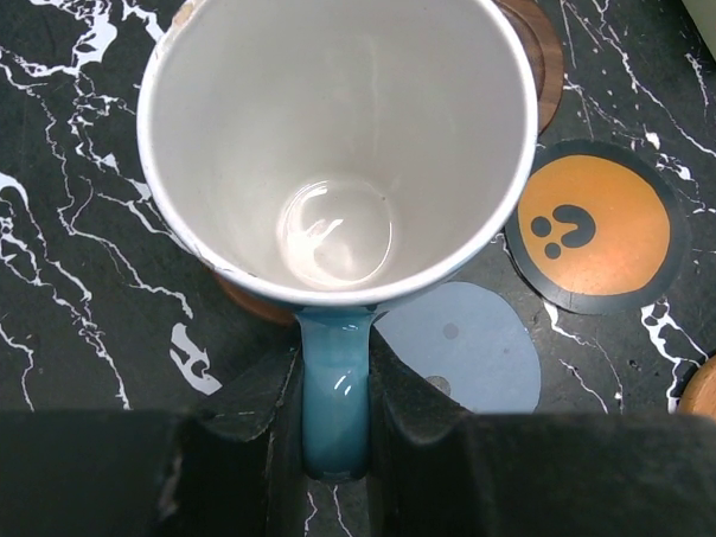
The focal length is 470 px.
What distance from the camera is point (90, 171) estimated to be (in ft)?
0.65

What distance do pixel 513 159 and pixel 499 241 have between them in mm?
124

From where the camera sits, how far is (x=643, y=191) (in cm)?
22.3

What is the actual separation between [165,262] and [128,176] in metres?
0.04

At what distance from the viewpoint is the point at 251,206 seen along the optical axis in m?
0.14

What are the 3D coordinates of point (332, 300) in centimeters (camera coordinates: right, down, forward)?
(-0.5, 0.6, 8.5)

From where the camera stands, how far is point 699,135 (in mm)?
229

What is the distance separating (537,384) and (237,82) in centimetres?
17.4

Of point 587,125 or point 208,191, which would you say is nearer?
point 208,191

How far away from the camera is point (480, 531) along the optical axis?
0.096ft

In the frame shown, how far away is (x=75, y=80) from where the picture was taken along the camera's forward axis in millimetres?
201

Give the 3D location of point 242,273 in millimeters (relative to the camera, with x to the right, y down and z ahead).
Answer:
(-21, 1, 84)

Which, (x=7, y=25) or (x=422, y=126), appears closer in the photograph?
(x=422, y=126)

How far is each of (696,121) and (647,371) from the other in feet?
0.41

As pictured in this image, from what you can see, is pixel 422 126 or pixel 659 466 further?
pixel 422 126

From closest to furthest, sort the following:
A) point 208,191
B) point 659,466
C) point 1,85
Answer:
point 659,466 < point 208,191 < point 1,85

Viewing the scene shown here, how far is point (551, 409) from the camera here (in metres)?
0.21

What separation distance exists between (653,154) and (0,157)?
29.8 centimetres

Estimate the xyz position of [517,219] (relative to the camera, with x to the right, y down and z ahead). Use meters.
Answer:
(0.073, -0.022, 0.215)

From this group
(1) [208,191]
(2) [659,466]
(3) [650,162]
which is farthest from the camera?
(3) [650,162]

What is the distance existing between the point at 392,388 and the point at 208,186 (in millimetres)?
67

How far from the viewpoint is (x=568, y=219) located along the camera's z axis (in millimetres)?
218

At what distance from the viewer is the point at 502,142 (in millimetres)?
102
